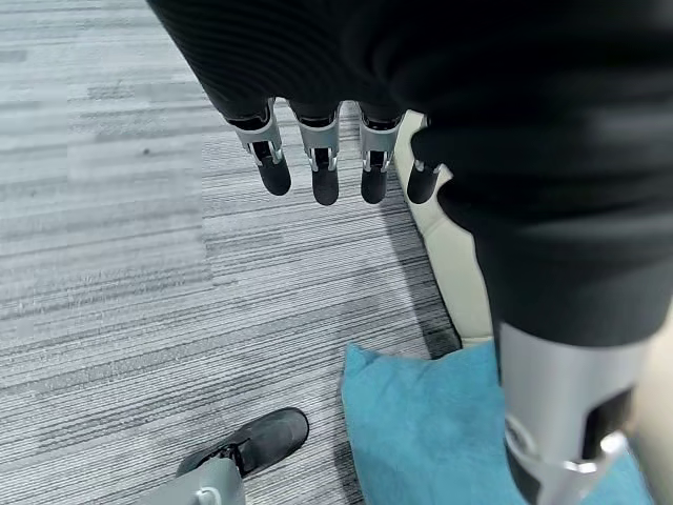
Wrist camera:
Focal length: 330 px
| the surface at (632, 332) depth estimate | 0.057 m. |
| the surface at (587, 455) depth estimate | 0.070 m. |
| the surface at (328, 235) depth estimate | 0.633 m. |
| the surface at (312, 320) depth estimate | 0.577 m. |
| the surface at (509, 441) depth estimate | 0.082 m. |
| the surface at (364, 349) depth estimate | 0.574 m. |
